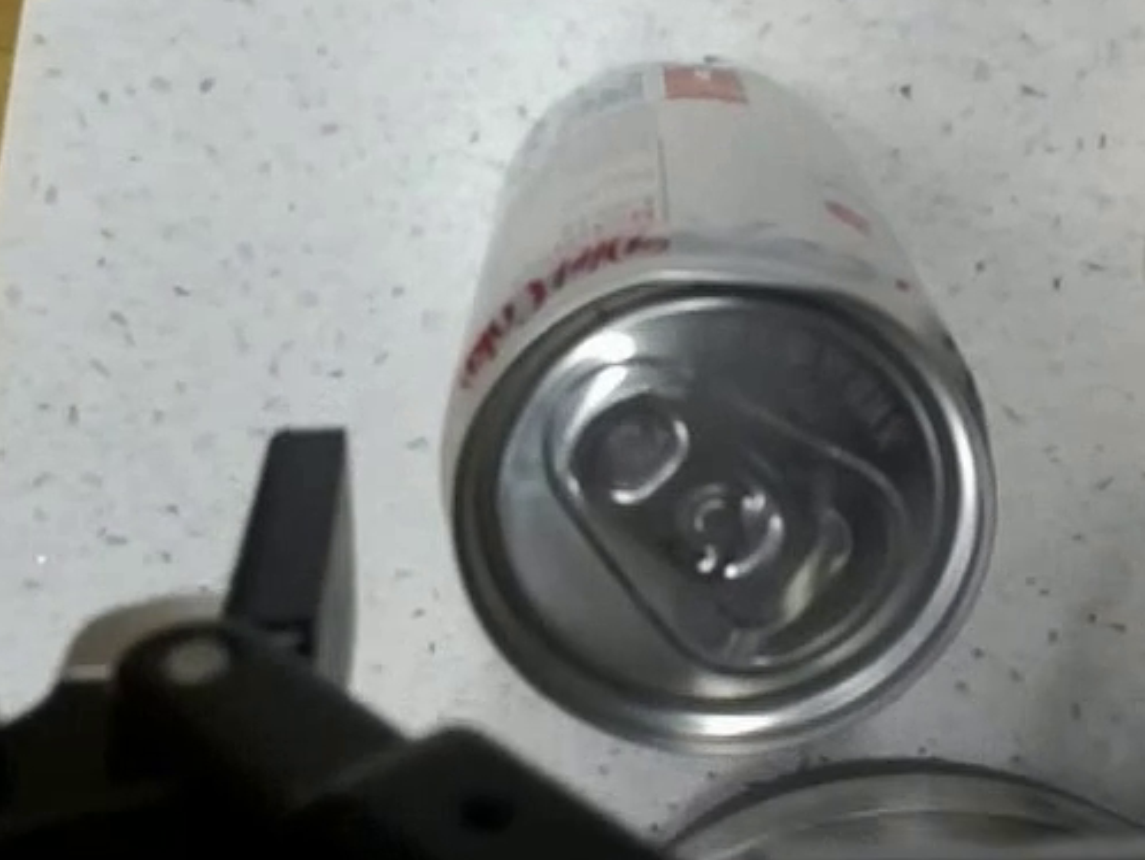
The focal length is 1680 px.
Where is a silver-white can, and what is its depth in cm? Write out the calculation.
Pixel: (713, 426)
Opposite edges: (449, 407), (980, 407)
Apparent span = 980 - 449 = 531 px
Actual span ≈ 5.2 cm
Depth = focal length × actual span / apparent span = 1680 × 5.2 / 531 = 16.5 cm
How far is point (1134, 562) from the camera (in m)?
0.278
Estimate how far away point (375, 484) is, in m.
0.284
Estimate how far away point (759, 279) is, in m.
0.159
